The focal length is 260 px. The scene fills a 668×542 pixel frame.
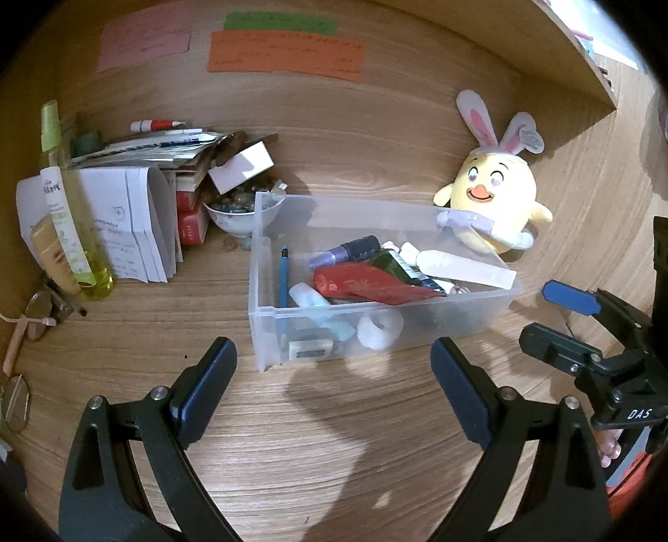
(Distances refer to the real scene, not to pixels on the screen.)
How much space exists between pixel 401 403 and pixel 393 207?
0.219 m

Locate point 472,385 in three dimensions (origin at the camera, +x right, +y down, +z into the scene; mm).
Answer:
(48, 40, 73)

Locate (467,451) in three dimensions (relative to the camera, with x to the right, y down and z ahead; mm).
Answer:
(111, 152, 152)

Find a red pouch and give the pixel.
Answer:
(366, 286)

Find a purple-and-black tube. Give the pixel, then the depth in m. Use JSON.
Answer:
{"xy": [345, 252], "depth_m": 0.280}

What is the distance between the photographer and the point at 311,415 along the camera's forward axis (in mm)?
170

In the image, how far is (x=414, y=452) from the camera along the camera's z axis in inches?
6.05

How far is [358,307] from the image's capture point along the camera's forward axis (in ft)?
0.535

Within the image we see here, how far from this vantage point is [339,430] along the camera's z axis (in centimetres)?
16.4

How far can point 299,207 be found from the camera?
274 mm

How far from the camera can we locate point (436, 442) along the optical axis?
0.524ft

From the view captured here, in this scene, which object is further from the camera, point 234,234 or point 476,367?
point 234,234

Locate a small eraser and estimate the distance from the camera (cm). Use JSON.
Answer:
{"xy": [310, 350], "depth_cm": 19.0}

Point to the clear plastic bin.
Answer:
(267, 292)

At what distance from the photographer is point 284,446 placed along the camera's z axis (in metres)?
0.148

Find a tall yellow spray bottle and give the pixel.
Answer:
(66,212)

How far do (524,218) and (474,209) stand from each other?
0.087 metres

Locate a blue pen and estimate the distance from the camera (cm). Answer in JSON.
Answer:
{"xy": [283, 279], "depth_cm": 26.1}

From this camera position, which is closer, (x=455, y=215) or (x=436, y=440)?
(x=436, y=440)

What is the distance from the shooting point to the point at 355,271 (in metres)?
0.240

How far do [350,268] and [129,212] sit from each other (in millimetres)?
219

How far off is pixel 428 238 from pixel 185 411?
0.354 meters
